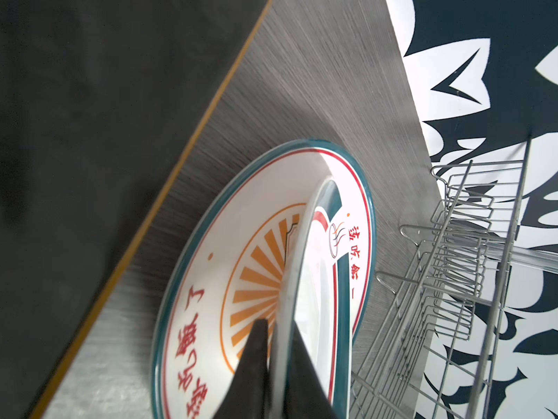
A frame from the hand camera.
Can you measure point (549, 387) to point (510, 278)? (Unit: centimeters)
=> 23.0cm
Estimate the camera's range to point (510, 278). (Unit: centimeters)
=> 66.8cm
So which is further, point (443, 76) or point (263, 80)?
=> Point (443, 76)
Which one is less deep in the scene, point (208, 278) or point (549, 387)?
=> Point (208, 278)
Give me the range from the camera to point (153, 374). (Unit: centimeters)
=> 9.8cm
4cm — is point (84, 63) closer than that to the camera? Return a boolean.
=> False
